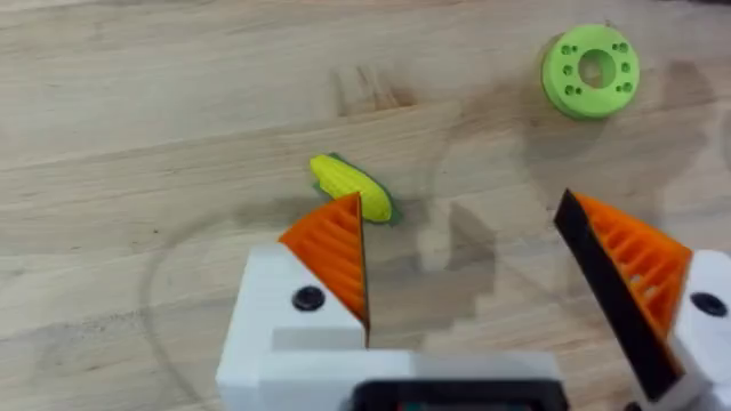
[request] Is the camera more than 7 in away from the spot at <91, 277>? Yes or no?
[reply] Yes
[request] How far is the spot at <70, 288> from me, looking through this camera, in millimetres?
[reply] 341 mm
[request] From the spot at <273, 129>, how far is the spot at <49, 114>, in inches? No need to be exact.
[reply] 8 in
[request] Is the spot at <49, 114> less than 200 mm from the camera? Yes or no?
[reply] No
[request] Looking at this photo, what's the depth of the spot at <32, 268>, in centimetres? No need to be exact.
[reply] 34 cm
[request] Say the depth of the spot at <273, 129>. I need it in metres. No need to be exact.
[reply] 0.38 m
